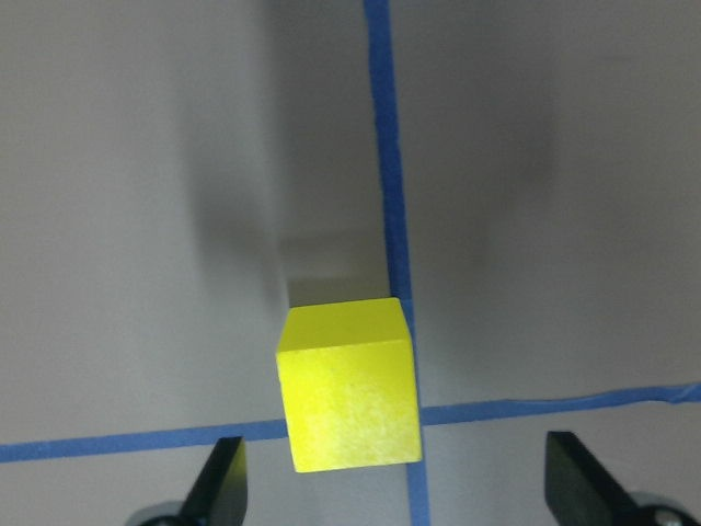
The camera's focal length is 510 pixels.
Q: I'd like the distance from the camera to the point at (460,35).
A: Its depth is about 20.3 cm.
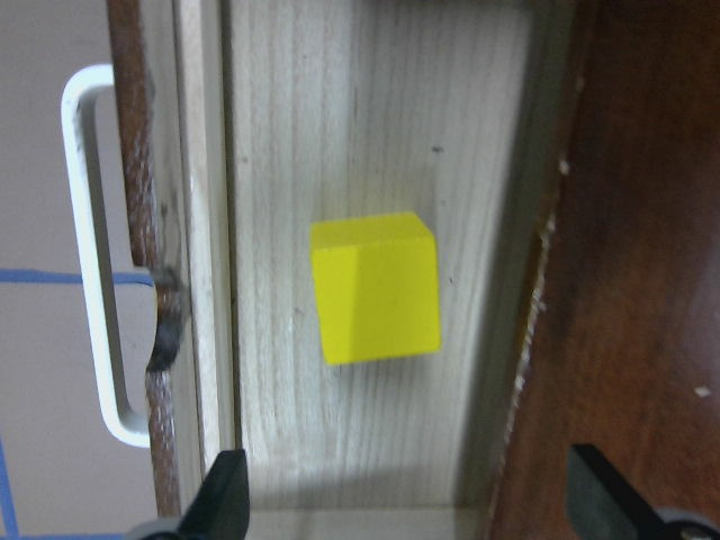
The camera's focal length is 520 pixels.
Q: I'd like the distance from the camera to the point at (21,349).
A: Its depth is about 37.8 cm.
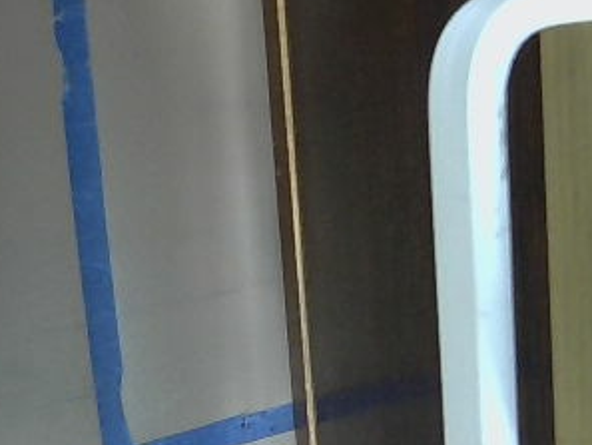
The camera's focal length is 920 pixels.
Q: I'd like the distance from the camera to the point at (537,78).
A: Its depth is about 17.7 cm.
